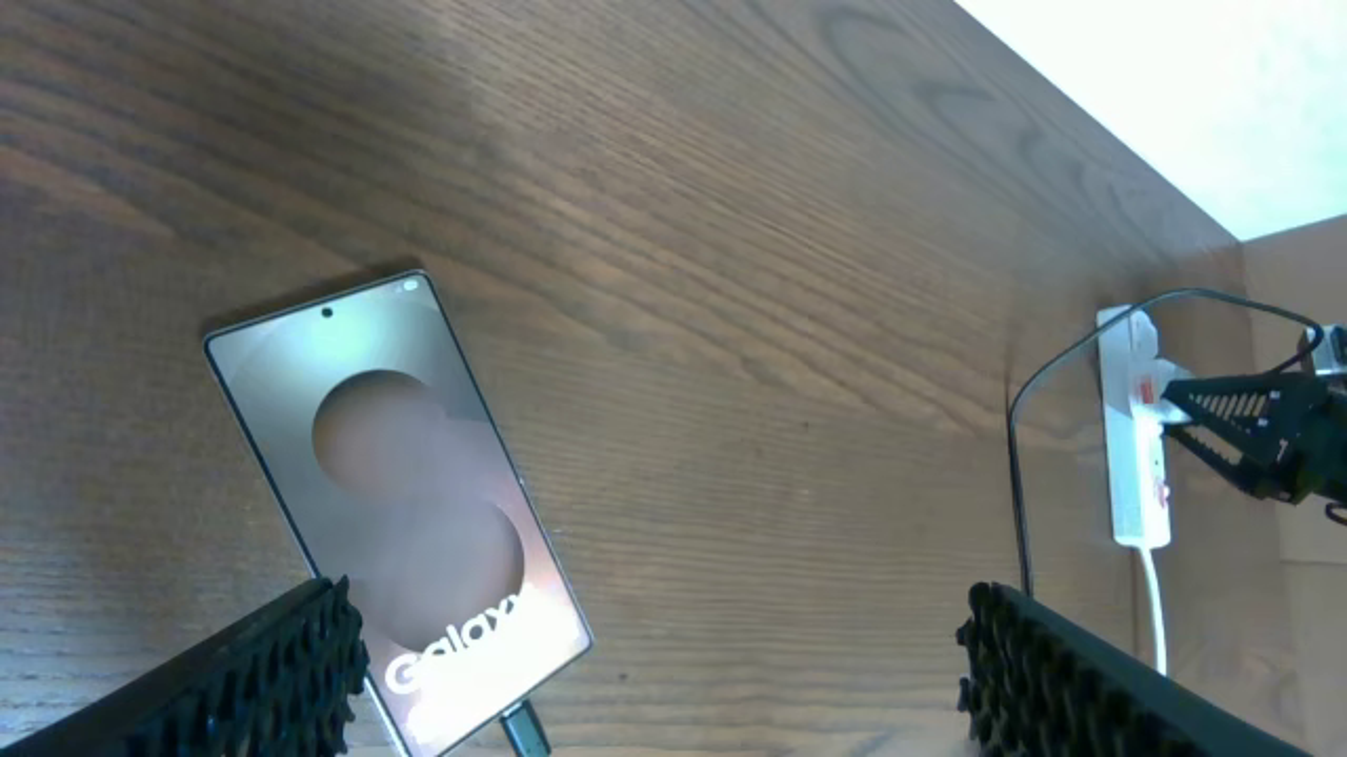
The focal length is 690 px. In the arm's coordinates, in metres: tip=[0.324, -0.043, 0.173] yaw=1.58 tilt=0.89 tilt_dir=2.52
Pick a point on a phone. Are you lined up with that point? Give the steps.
Phone: pixel (344, 375)
Where the gripper would land if lowered straight down: (373, 566)
Gap right in the image: about -0.016 m
Gap up in the image: about 0.064 m
Image right, in the arm's axes = (cos(yaw), sin(yaw)) = (cos(1.58), sin(1.58)) = (-0.009, 1.000)
Image up, in the arm's axes = (-sin(yaw), cos(yaw)) = (-1.000, -0.009)
Move = gap right * image right + gap up * image up = -0.016 * (-0.009, 1.000) + 0.064 * (-1.000, -0.009) = (-0.064, -0.017) m
Target = tip + move = (0.324, -0.043) + (-0.064, -0.017) = (0.260, -0.060) m
Distance to move = sqrt((-0.064)^2 + (-0.017)^2) = 0.066 m
Lined up (within 0.02 m)? 0.066 >= 0.02, so no
